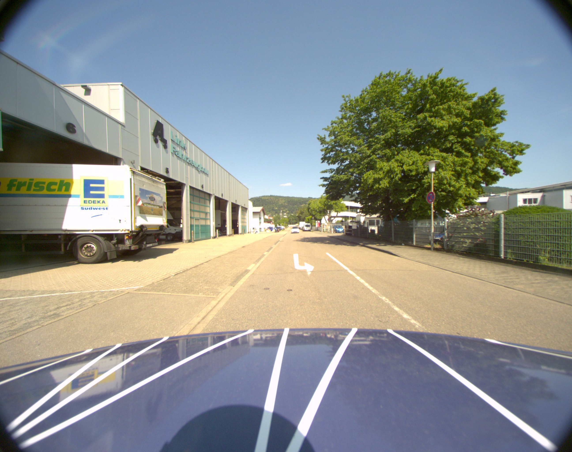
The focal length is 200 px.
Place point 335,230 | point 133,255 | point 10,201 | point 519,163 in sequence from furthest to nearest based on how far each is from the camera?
point 335,230
point 519,163
point 133,255
point 10,201

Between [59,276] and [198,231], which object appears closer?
[59,276]

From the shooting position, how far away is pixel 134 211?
24.8 feet

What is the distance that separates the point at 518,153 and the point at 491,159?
111 centimetres

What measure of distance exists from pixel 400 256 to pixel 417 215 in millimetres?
4085

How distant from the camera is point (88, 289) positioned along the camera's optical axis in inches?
201

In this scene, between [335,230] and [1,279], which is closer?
[1,279]

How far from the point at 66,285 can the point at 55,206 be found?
3553 millimetres

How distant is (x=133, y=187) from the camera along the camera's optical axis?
7.51 meters

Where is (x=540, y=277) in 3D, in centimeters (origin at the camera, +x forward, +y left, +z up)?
(564, -711, -138)

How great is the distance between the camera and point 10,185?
6.90m

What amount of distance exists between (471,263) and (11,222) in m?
16.7

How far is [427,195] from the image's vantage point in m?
11.3

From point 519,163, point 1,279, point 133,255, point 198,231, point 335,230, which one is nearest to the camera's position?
point 1,279

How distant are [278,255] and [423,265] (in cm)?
700

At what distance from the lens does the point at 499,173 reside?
13.7 metres

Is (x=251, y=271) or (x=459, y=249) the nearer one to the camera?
(x=251, y=271)

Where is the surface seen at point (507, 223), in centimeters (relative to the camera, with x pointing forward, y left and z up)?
(708, -776, 16)

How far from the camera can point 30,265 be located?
7.77 m

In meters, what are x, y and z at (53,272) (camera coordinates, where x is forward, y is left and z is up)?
(6.69, 7.78, -1.47)

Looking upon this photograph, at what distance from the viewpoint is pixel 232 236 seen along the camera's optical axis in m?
26.9

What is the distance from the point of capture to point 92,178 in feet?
23.4

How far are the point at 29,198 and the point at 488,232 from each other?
54.0ft
